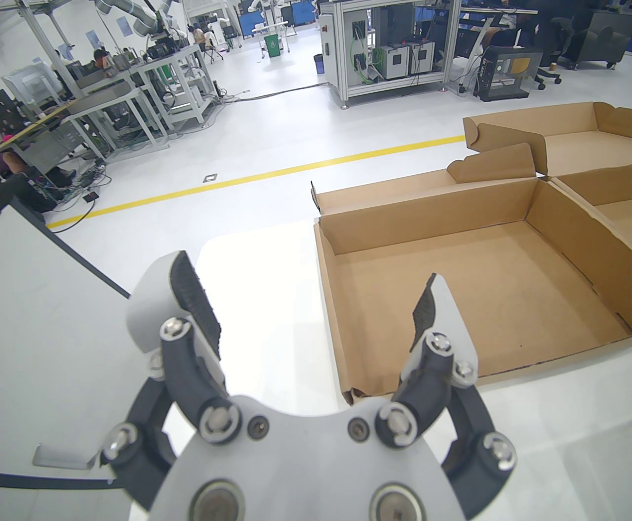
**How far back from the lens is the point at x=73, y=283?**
The point at x=73, y=283 lies at roughly 0.42 m from the camera.

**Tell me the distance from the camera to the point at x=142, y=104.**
Looking through the camera, the point at x=142, y=104 is about 2.46 m away.

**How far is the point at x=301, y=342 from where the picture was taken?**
By my estimate, the point at x=301, y=342 is 0.28 m from the camera.

